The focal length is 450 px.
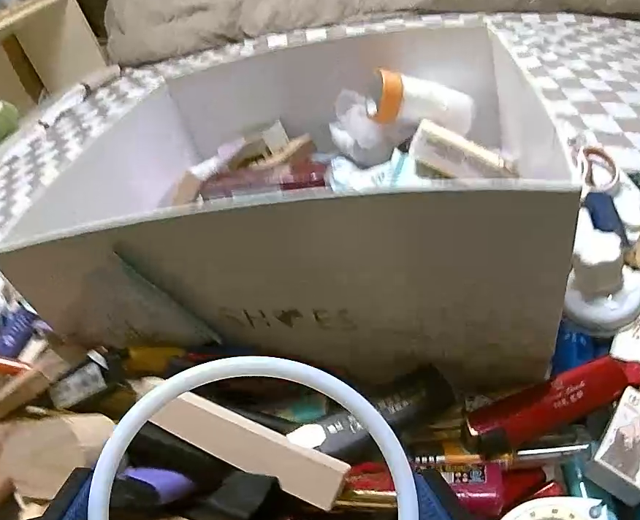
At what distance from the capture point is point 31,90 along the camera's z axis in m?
1.064

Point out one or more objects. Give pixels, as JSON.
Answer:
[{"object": "thin white ring", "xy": [254, 366]}]

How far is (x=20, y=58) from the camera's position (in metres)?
1.009

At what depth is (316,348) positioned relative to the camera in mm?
213

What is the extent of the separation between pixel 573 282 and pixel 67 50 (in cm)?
128.2

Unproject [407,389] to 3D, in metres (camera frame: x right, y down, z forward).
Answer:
(0.039, 0.055, 0.190)

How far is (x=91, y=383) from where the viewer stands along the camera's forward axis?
20.5cm

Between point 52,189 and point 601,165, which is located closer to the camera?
point 52,189

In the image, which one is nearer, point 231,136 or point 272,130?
point 272,130

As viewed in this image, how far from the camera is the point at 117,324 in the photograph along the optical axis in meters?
0.229

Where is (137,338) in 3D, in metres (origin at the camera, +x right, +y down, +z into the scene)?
(-0.100, 0.041, 0.230)

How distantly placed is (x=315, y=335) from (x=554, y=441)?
0.120m

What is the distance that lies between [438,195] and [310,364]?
116mm

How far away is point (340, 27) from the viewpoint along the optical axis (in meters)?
0.867

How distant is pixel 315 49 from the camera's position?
363 millimetres

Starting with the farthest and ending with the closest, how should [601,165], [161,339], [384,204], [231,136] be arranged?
1. [231,136]
2. [601,165]
3. [161,339]
4. [384,204]

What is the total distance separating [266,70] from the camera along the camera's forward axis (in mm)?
386

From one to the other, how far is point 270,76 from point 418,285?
29.1 cm
